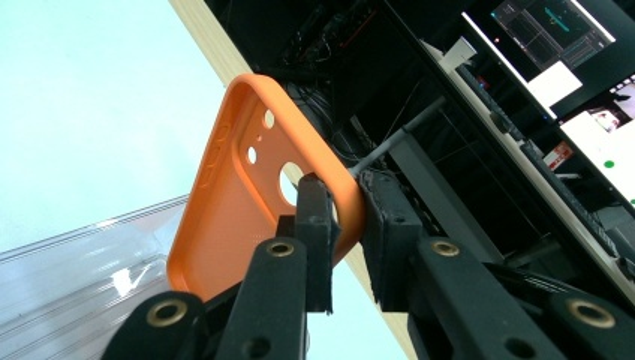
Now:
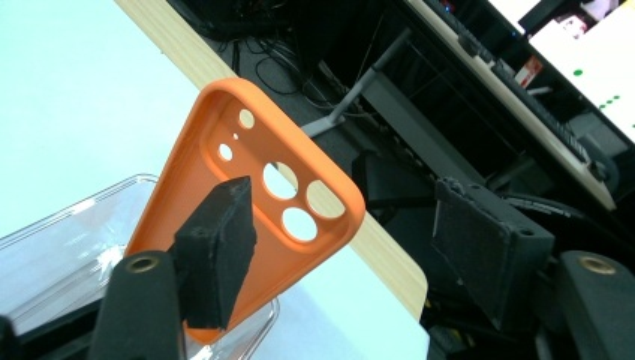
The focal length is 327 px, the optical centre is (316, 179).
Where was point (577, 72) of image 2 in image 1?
[608, 164]
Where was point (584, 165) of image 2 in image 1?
[613, 259]
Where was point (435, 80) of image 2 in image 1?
[462, 149]
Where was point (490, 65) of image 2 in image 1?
[519, 143]
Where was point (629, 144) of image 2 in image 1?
out of view
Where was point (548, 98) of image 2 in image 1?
[577, 185]
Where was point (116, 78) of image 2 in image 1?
[182, 103]
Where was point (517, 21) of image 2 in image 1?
[549, 107]
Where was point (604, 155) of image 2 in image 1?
[633, 252]
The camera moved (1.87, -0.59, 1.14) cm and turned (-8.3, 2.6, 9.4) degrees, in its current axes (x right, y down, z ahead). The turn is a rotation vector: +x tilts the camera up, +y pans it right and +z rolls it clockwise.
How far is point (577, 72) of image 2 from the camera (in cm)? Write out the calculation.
In image 1: (608, 164)
Lens distortion: small
With the camera's turn undone = (608, 164) rotated by (8.3, -2.6, -9.4) degrees = (580, 71)
Disparity in x = 580 - 577 = 3 px, too small to triangulate
Depth by eye: about 112.8 cm
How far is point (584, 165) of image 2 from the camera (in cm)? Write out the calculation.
In image 1: (613, 259)
Lens distortion: small
With the camera's turn undone = (613, 259) rotated by (8.3, -2.6, -9.4) degrees = (588, 163)
Disparity in x = 588 - 584 = 4 px, too small to triangulate
Depth by eye: about 105.8 cm
